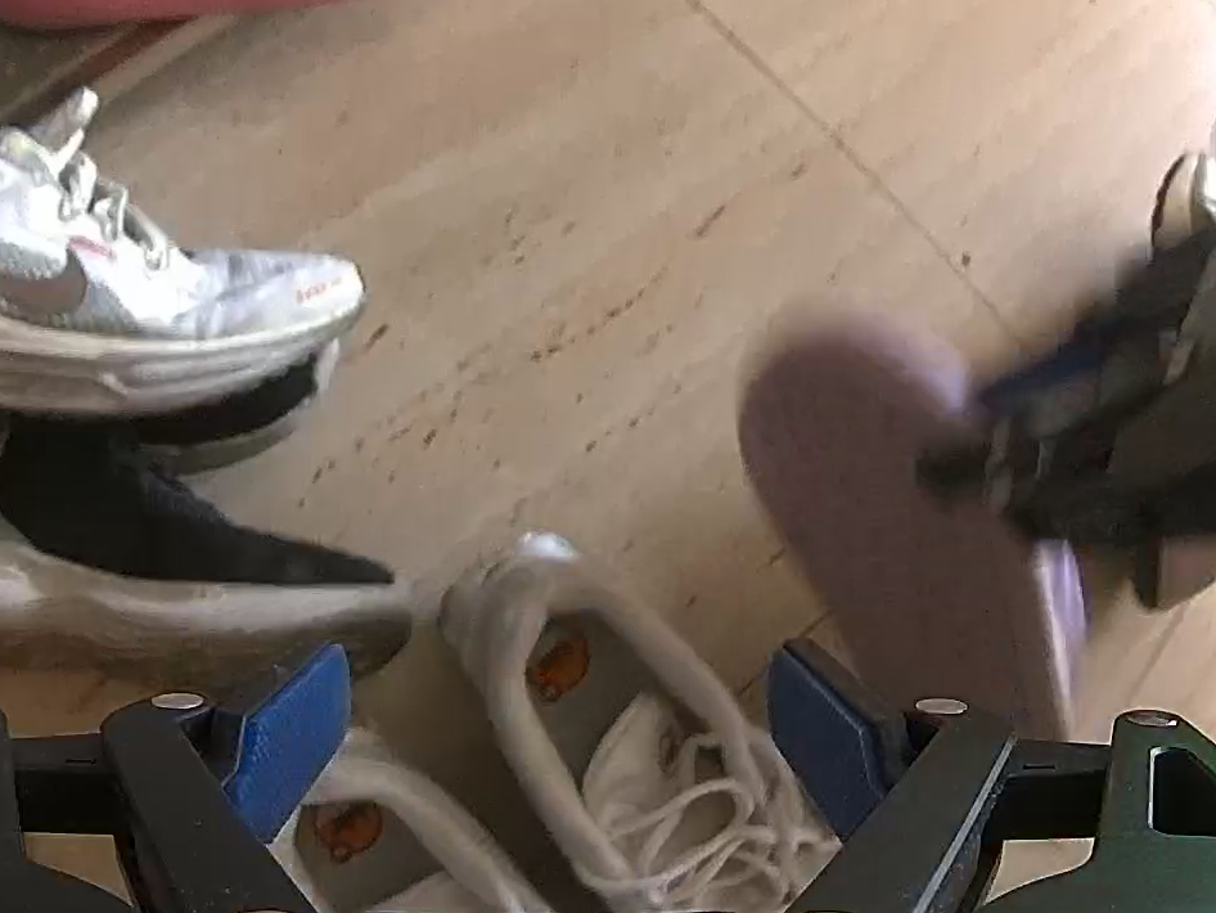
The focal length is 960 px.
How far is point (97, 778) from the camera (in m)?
0.084
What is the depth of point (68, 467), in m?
0.334
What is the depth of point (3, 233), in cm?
26.7
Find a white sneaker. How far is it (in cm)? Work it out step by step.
Pixel: (670, 805)
Endpoints: (540, 815), (713, 671)
Apparent size = √((713 − 540)² + (815 − 671)²) = 225 px
True size ≈ 7.7 cm
Depth = focal length × true size ÷ apparent size = 960 × 7.7 ÷ 225 = 32.9 cm
